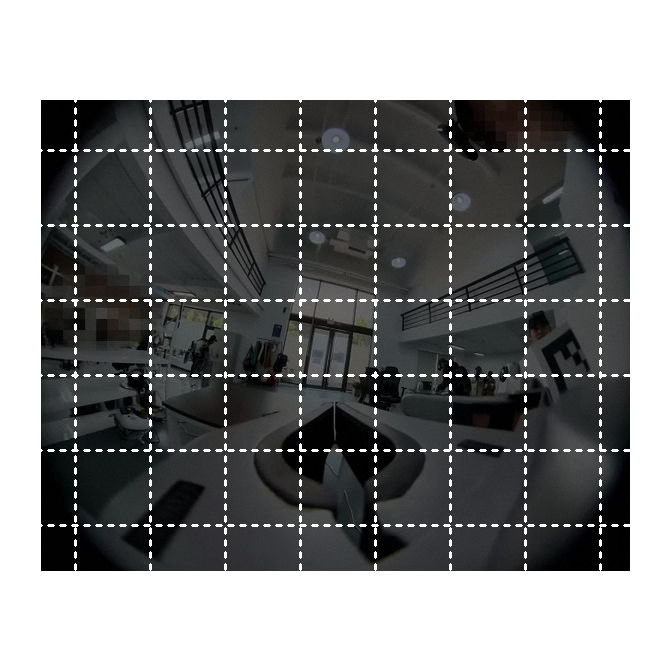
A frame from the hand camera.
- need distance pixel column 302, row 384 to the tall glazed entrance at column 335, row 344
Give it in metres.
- Roughly 2.08 m
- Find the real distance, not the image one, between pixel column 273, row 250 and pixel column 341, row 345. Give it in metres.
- Roughly 4.80 m
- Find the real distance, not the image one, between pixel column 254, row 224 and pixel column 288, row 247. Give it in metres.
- Roughly 2.14 m
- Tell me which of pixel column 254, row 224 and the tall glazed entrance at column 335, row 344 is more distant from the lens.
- The tall glazed entrance at column 335, row 344
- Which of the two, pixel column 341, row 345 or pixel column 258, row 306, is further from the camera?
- Pixel column 341, row 345
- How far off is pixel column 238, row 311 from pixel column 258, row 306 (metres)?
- Roughly 0.98 m
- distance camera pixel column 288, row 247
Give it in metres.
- Roughly 5.18 m
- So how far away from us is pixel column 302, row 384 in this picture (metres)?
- Roughly 5.12 m
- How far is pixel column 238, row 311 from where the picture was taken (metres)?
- Roughly 4.60 m
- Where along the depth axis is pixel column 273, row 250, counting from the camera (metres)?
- Roughly 4.82 m
